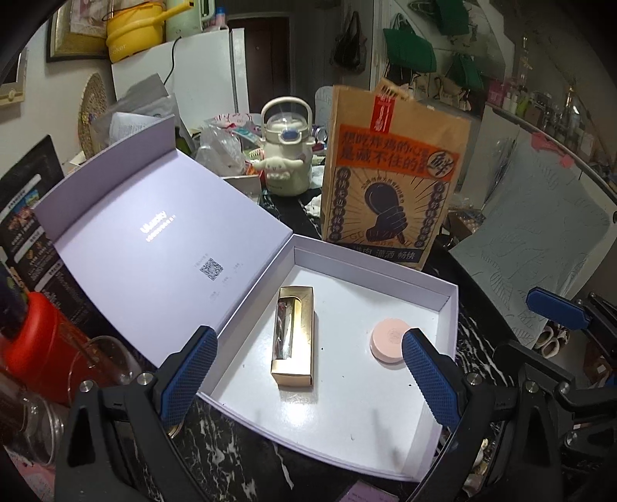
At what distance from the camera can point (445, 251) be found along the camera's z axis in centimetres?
36.8

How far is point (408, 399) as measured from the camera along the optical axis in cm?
20.6

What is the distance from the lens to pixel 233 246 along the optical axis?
0.25 meters

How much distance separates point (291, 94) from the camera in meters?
3.05

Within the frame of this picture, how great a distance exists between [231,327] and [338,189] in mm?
183

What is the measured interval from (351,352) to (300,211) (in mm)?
278

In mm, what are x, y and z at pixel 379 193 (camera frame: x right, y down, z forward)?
(80, -76, 250)

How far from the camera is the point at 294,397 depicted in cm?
21.3

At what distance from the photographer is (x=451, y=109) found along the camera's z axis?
4.920 ft

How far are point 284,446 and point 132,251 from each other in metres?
0.25

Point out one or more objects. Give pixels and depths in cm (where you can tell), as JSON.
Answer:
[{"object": "red container", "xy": [39, 340]}, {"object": "black marbled table", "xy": [231, 444], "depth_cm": 17.6}, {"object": "glass", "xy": [104, 359]}, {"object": "cream kettle-shaped bottle", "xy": [285, 155], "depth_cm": 38.7}, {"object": "tall brown paper bag", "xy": [393, 185], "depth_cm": 24.1}, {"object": "pink round compact", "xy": [390, 340], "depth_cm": 23.5}]

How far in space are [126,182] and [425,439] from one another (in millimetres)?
432

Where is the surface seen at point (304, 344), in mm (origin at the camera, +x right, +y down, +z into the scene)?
(-3, 77, 210)

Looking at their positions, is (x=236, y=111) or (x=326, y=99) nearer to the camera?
(x=326, y=99)

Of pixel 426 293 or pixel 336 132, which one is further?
pixel 426 293

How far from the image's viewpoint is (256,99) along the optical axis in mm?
2946

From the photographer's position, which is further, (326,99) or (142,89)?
(326,99)

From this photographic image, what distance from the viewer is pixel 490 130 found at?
3.313 ft
